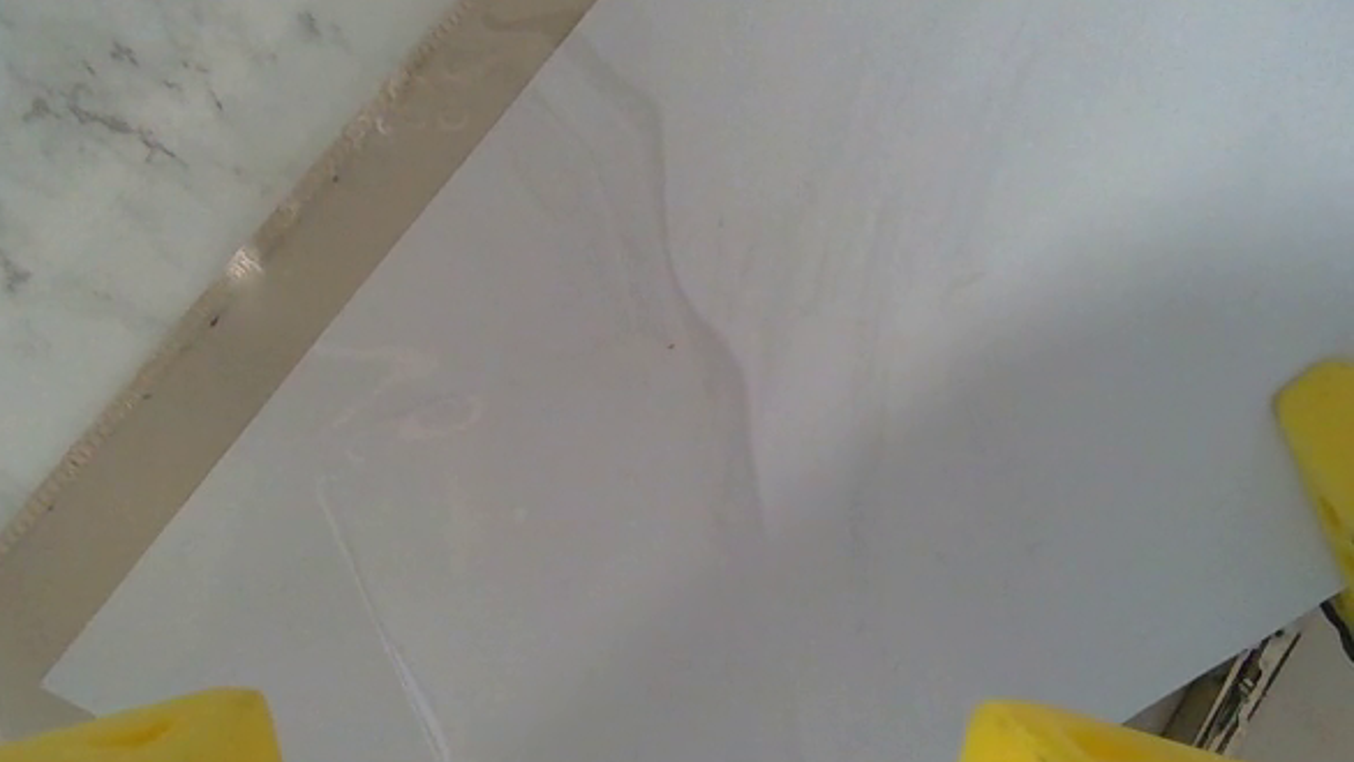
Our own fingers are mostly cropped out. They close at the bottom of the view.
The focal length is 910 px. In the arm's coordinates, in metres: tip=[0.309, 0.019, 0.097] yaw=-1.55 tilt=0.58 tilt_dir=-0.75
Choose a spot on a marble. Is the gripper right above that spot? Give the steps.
Marble: pixel (109, 84)
Going straight down, the gripper lands at: (435, 567)
Error right in the image ≈ -0.052 m
Error up in the image ≈ 0.083 m
Image right, in the arm's axes = (cos(yaw), sin(yaw)) = (cos(-1.55), sin(-1.55)) = (0.021, -1.000)
Image up, in the arm's axes = (-sin(yaw), cos(yaw)) = (1.000, 0.021)
Move = error right × image right + error up × image up = -0.052 × (0.021, -1.000) + 0.083 × (1.000, 0.021) = (0.082, 0.054) m
Target = tip + move = (0.309, 0.019) + (0.082, 0.054) = (0.391, 0.073) m
Distance to move = √(0.082² + 0.054²) = 0.098 m
Lined up (within 0.02 m)? 0.098 ≥ 0.02, so no
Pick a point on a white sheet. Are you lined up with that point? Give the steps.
White sheet: pixel (802, 400)
Going straight down, the gripper lands at: (435, 567)
Error right in the image ≈ 0.081 m
Error up in the image ≈ 0.031 m
Image right, in the arm's axes = (cos(yaw), sin(yaw)) = (cos(-1.55), sin(-1.55)) = (0.021, -1.000)
Image up, in the arm's axes = (-sin(yaw), cos(yaw)) = (1.000, 0.021)
Move = error right × image right + error up × image up = 0.081 × (0.021, -1.000) + 0.031 × (1.000, 0.021) = (0.033, -0.080) m
Target = tip + move = (0.309, 0.019) + (0.033, -0.080) = (0.342, -0.061) m
Distance to move = √(0.033² + (-0.080)²) = 0.087 m
Lined up (within 0.02 m)? 0.087 ≥ 0.02, so no
